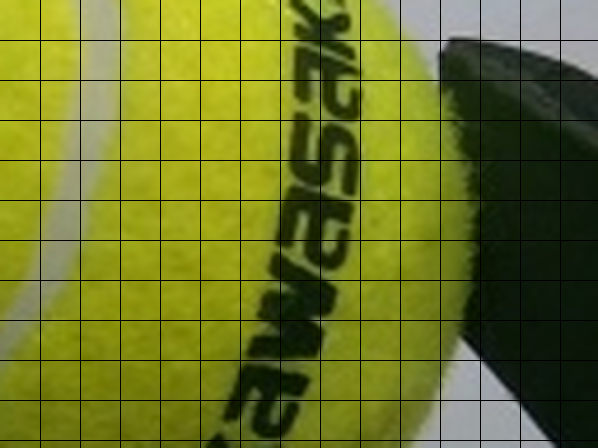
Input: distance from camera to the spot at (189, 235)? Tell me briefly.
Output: Looks like 8.2 cm.
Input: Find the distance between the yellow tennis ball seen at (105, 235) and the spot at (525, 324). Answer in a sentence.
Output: It comes to 4.3 cm.
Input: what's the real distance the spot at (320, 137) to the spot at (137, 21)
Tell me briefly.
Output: About 1.8 cm apart.
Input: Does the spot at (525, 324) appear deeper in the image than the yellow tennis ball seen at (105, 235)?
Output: Yep
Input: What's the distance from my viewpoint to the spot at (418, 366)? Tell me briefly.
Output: Roughly 9.6 cm from the viewpoint.
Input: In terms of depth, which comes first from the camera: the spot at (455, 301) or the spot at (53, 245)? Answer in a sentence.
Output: Pretty sure it's the spot at (53, 245).
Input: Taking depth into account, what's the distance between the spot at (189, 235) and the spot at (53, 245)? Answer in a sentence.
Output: It's about 1.1 cm.
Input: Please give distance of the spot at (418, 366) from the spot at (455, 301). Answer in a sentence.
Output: It comes to 0.9 cm.
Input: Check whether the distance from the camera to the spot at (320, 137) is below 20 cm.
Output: Yep
